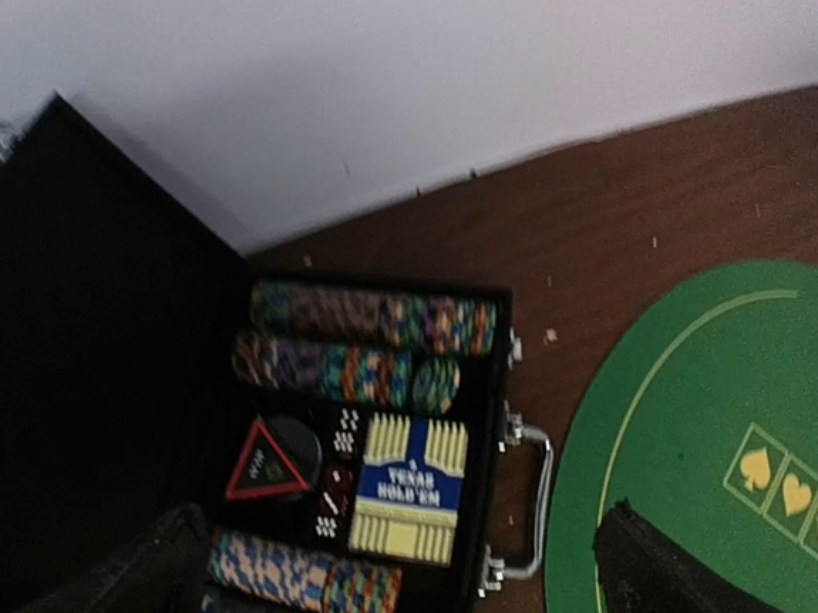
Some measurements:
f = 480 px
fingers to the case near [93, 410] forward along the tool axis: 0.121m.
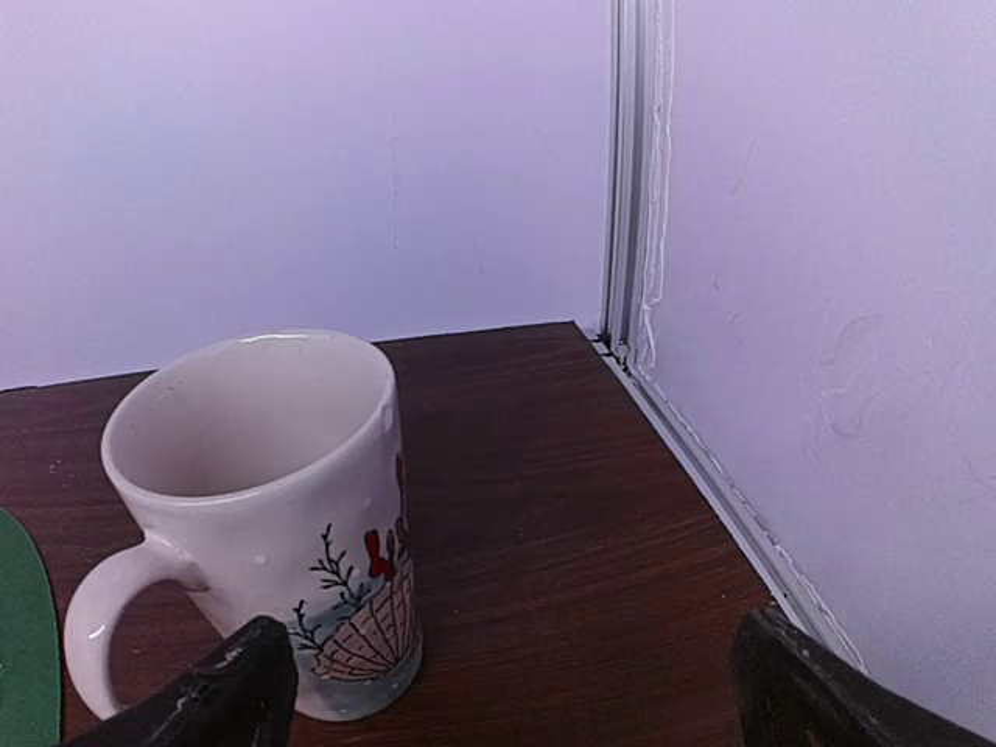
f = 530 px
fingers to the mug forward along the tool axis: 0.092m.
